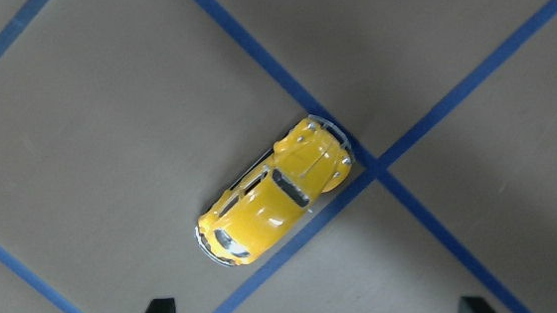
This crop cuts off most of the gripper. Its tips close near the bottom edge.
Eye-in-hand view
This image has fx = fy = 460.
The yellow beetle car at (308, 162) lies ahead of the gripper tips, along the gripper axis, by 5.4 inches.
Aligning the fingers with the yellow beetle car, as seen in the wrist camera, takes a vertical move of 1.2 inches up.
